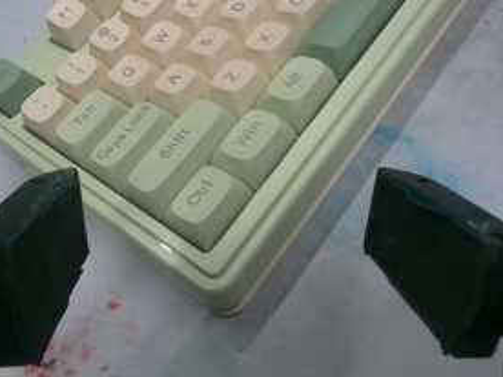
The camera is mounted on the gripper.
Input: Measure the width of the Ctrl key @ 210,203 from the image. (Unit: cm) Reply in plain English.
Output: From the image, the width of the Ctrl key @ 210,203 is estimated at 2.2 centimeters.
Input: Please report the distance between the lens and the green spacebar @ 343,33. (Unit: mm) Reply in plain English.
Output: The range from the camera to the green spacebar @ 343,33 is 125 millimeters.
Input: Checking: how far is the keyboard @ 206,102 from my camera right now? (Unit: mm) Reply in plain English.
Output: The keyboard @ 206,102 appears at a camera distance of 127 millimeters.
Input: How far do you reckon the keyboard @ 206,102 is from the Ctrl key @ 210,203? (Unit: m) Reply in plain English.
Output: The straight-line distance between the keyboard @ 206,102 and the Ctrl key @ 210,203 is 0.037 meters.
